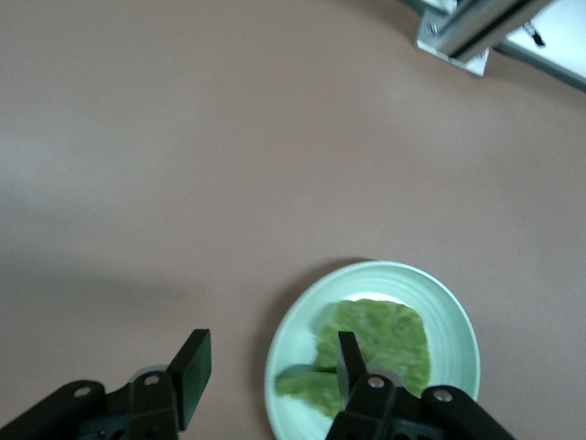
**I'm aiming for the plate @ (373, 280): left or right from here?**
Right

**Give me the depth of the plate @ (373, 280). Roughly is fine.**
311mm

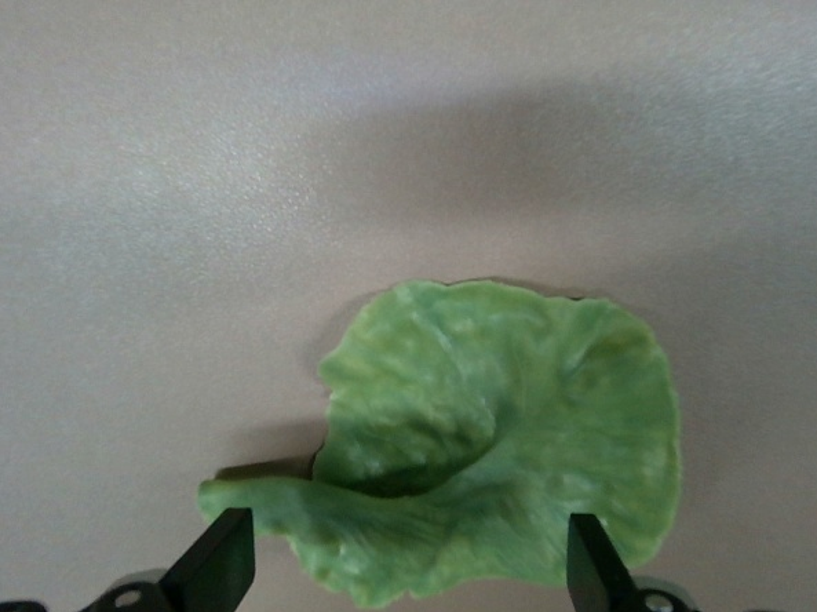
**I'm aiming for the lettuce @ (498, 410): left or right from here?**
Right

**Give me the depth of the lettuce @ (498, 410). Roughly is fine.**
168mm

